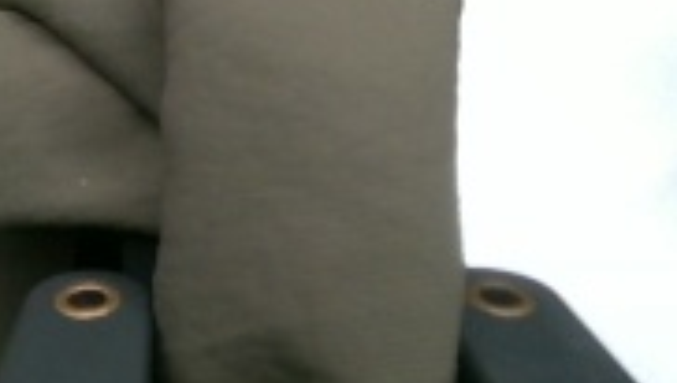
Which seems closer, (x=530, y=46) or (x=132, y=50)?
(x=132, y=50)

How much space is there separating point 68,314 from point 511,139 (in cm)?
51.6

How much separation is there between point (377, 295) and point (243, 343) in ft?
0.041

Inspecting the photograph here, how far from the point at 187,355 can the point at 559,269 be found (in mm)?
469

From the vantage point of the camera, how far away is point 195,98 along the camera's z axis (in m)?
0.076

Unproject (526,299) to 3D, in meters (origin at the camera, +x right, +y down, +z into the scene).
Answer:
(0.017, 0.010, 0.083)

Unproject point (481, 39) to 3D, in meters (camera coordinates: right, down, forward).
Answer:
(0.102, -0.113, 0.618)

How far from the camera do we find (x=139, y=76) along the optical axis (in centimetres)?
8.5

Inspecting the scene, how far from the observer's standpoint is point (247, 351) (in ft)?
0.237

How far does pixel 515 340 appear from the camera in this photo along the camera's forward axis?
7.6 centimetres

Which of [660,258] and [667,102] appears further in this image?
[667,102]

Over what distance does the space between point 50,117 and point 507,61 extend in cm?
55.2

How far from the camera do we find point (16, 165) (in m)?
0.084

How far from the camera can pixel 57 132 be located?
85mm

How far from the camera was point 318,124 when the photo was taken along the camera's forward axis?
76 mm

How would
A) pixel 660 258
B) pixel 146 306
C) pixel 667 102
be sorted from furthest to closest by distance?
1. pixel 667 102
2. pixel 660 258
3. pixel 146 306

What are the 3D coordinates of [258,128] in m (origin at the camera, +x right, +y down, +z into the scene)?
(-0.008, -0.006, 0.075)

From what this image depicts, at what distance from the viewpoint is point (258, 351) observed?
0.072 metres

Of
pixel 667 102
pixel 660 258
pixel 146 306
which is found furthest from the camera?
pixel 667 102

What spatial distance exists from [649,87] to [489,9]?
12.2cm

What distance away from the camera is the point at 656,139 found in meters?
0.593
